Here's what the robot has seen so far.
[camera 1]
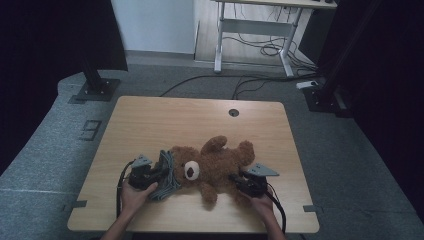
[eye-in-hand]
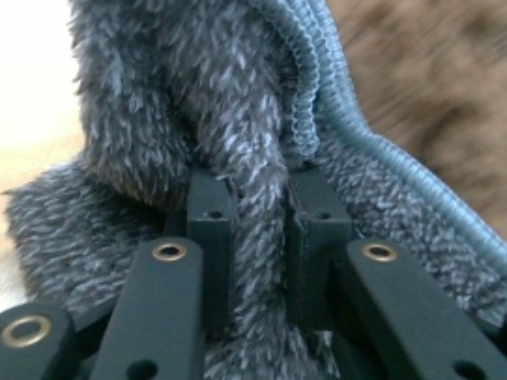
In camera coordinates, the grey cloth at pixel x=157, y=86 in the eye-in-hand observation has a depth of 10 cm.
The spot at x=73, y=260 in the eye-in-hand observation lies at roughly 10 cm from the camera.
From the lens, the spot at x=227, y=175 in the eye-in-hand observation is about 10 cm away.
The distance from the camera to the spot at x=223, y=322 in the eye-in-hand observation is 9 cm.
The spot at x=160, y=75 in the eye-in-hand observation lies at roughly 10 cm from the camera.
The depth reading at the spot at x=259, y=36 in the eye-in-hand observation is 10 cm.
